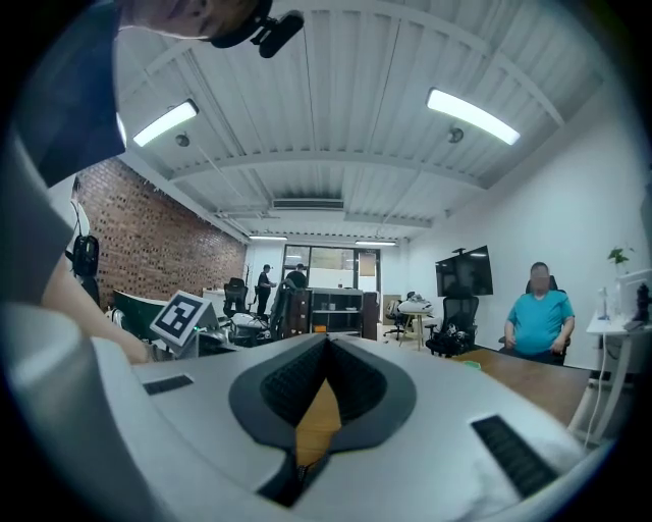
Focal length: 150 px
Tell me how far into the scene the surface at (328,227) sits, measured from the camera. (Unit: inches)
roughly 160.7 inches
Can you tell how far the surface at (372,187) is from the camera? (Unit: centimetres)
roughly 266.3 centimetres
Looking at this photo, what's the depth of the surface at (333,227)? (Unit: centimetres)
roughly 407.2 centimetres
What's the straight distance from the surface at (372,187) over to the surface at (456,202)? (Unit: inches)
roughly 77.9 inches
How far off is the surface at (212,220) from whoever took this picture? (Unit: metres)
roughly 3.352 metres
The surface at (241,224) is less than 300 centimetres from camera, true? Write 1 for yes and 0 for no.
0
